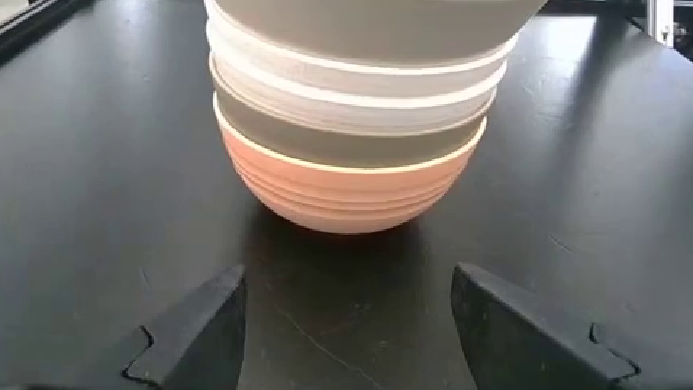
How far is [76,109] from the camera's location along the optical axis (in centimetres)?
38.7

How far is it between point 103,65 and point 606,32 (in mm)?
605

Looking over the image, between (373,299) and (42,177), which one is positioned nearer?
(373,299)

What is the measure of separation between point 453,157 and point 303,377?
0.124 m

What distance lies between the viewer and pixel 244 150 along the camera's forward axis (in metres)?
0.222

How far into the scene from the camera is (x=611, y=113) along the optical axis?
44.9cm

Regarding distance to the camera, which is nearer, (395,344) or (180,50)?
(395,344)

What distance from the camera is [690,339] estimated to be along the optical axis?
0.253 metres

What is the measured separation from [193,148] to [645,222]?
0.323 meters

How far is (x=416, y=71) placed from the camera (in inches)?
7.08

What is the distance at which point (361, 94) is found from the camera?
185 millimetres

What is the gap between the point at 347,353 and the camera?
0.228 metres

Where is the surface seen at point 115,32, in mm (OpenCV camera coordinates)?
(-268, -188, 526)

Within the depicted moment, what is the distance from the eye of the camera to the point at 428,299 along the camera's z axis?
0.850 ft

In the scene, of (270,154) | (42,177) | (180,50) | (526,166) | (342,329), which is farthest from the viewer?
(180,50)

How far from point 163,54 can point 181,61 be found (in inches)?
1.22

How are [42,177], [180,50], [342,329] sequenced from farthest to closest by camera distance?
[180,50] > [42,177] > [342,329]

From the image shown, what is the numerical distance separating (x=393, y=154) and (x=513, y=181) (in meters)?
0.180

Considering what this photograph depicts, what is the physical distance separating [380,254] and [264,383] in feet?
0.346

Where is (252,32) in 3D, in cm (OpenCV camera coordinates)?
(-3.6, -6.2, 17.9)

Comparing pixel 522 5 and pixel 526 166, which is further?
pixel 526 166

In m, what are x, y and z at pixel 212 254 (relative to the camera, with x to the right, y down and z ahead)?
(-0.079, 0.035, 0.271)

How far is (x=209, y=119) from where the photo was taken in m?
0.390
